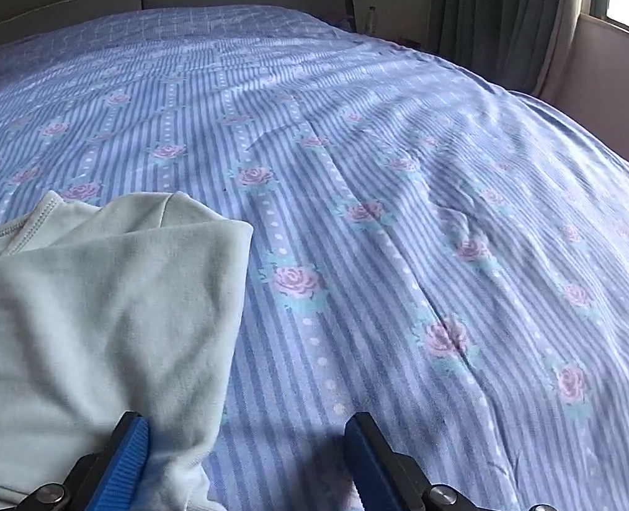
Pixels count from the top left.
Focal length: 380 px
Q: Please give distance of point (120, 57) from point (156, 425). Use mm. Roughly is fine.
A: approx. 691 mm
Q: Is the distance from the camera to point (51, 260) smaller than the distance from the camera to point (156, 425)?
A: no
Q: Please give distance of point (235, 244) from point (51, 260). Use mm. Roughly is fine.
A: approx. 80 mm
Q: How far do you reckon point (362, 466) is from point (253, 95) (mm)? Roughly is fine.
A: approx. 328 mm
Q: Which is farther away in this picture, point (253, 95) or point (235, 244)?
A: point (253, 95)
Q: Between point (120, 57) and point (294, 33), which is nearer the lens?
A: point (120, 57)
